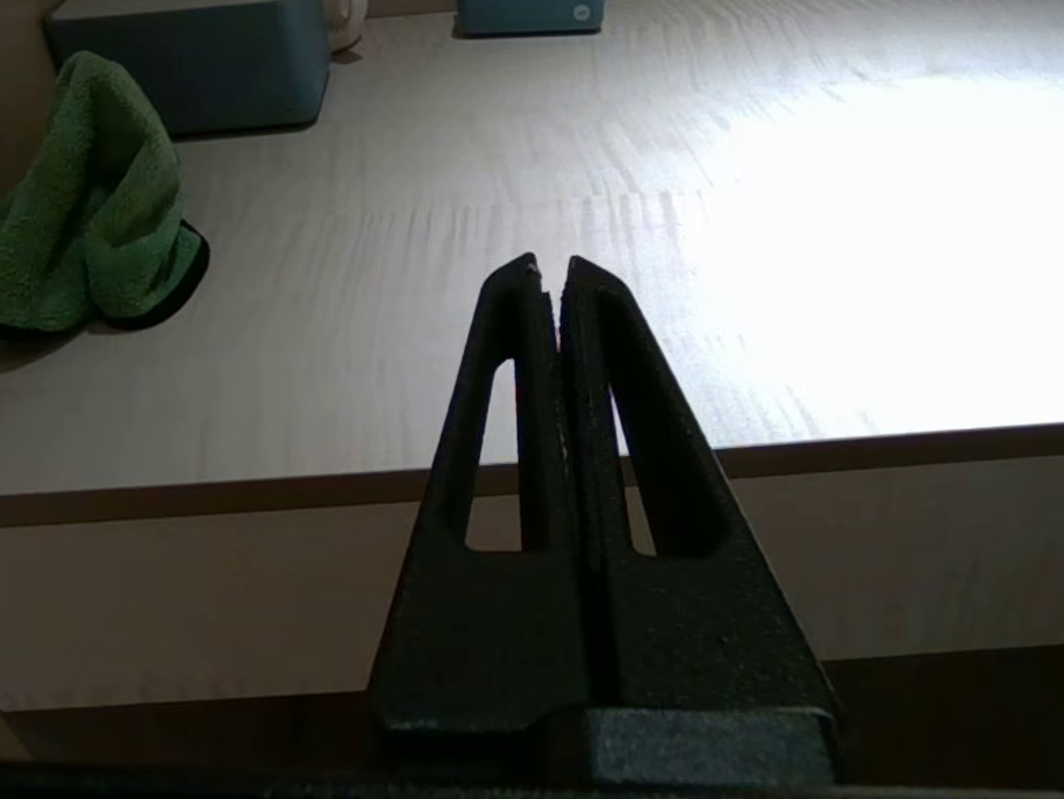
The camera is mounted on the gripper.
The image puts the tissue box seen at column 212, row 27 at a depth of 55 cm.
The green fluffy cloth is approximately 10 cm in width.
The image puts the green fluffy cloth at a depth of 44 cm.
